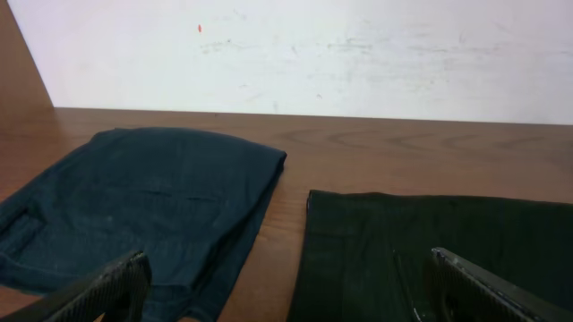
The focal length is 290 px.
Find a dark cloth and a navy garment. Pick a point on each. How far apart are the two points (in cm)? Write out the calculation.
Dark cloth: at (374, 232), depth ≈ 31.8 cm
Navy garment: at (158, 190), depth ≈ 31.7 cm
Gap in the image plane ≈ 24.1 cm
Depth gap = 31.8 − 31.7 = 0.1 cm
Distance = √(gap in the image plane² + depth gap²) = √(24.1² + 0.1²) = 24.1 cm
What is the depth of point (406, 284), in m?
0.263
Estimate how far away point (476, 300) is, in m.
0.071
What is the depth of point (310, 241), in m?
0.305
